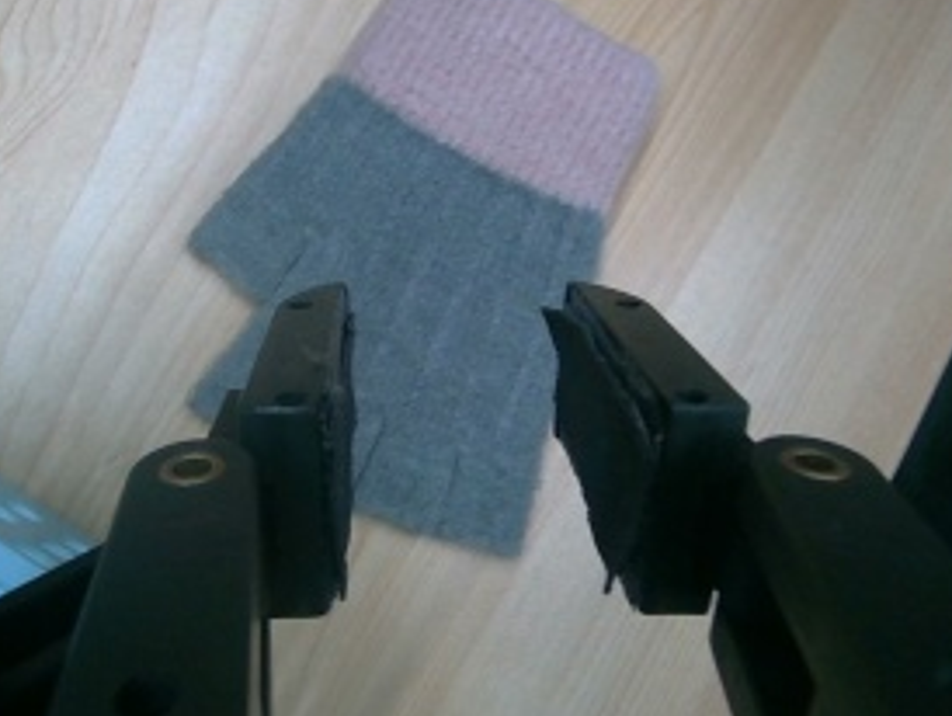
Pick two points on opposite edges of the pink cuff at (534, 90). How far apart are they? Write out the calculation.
Physical size ≈ 8.6 cm
Endpoints: (384, 5), (637, 150)
Apparent size = √((637 - 384)² + (150 - 5)²) = 292 px
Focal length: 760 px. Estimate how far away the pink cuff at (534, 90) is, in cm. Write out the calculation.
Depth = focal length · physical size / apparent size = 760 · 8.6 / 292 = 22.4 cm
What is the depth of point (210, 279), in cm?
20.6
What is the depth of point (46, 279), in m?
0.201
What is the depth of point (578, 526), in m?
0.208
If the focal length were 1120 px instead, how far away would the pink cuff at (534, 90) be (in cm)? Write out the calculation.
Depth = focal length · physical size / apparent size = 1120 · 8.6 / 292 = 33.0 cm
